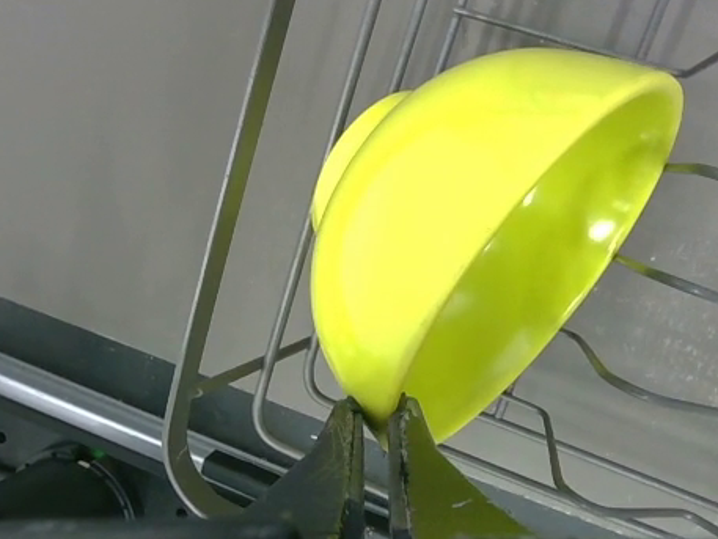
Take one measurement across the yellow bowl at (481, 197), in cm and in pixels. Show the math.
True size: about 8.6 cm
Opposite edges: (335, 376), (591, 56)
Size in pixels = sqrt((591 - 335)^2 + (376 - 56)^2) = 410 px
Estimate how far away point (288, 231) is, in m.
0.256
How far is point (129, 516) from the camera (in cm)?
28.7
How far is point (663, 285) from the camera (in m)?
0.228
